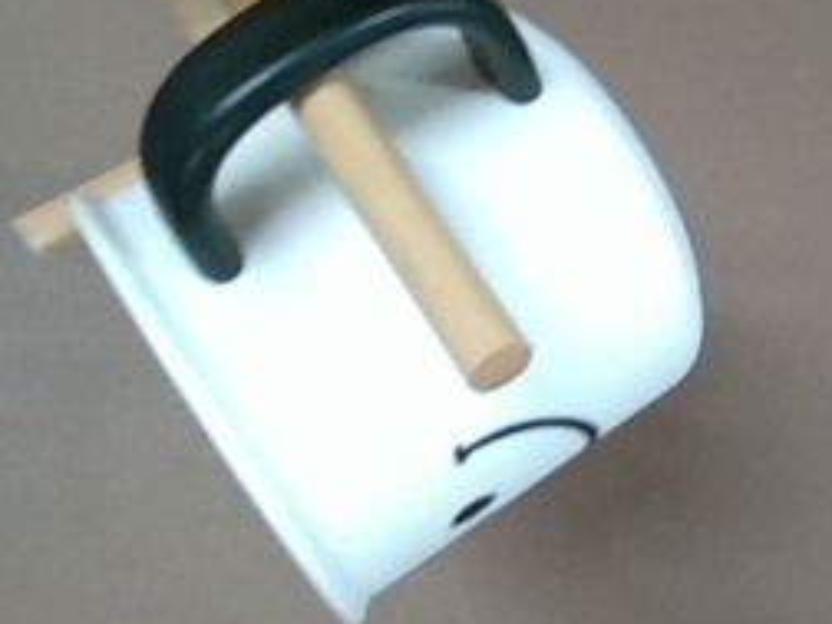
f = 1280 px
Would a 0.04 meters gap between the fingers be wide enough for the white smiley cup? No.
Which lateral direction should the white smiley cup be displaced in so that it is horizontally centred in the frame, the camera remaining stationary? Right.
